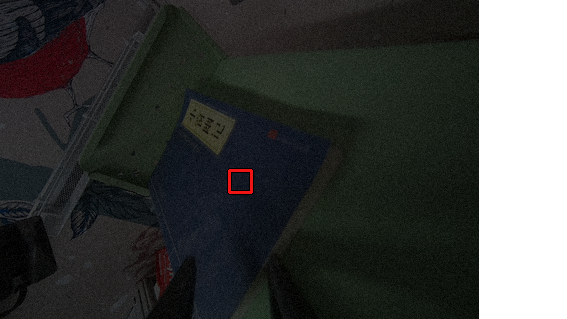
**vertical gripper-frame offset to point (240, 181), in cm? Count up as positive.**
2.0

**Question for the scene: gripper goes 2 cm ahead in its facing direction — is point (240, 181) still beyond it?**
Yes

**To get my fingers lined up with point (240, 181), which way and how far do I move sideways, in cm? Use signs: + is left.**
-0.5

